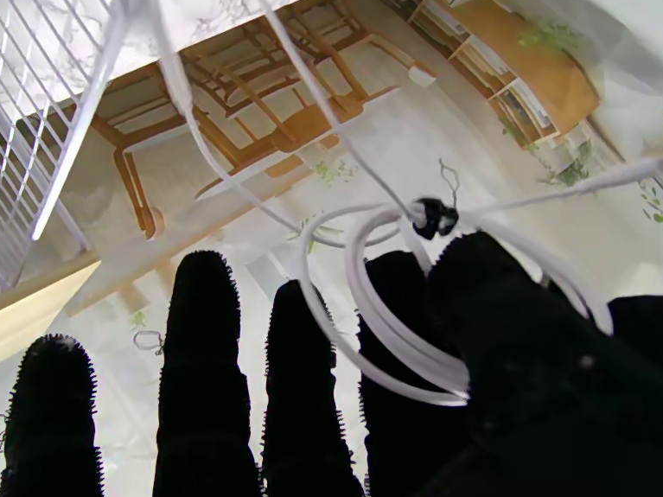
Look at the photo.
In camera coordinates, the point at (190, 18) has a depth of 44.3 cm.
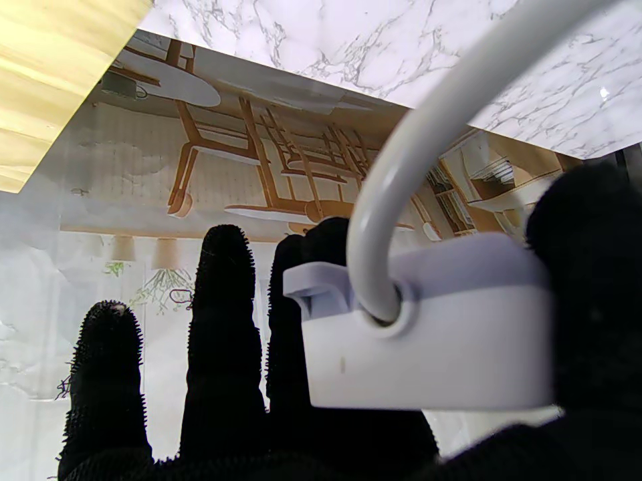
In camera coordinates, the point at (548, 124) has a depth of 62.2 cm.
